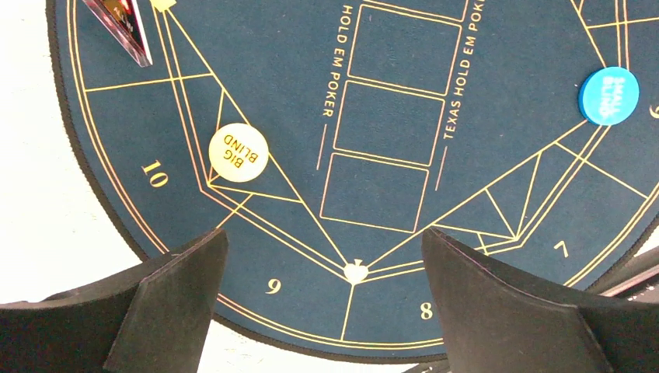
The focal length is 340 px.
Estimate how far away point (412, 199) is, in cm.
30.5
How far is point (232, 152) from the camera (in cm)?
28.6
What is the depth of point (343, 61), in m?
0.284
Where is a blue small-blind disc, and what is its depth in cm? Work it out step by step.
Pixel: (609, 88)
Opposite edges: (579, 96), (638, 96)
Apparent span = 638 - 579 = 59 px
Physical span ≈ 5.2 cm
Distance from the camera = focal length × physical span / apparent span = 340 × 5.2 / 59 = 30.0 cm
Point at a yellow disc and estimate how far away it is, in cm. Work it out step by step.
Pixel: (238, 145)
Opposite edges: (238, 123), (238, 182)
Apparent span = 182 - 123 = 59 px
Physical span ≈ 5.0 cm
Distance from the camera = focal length × physical span / apparent span = 340 × 5.0 / 59 = 28.8 cm
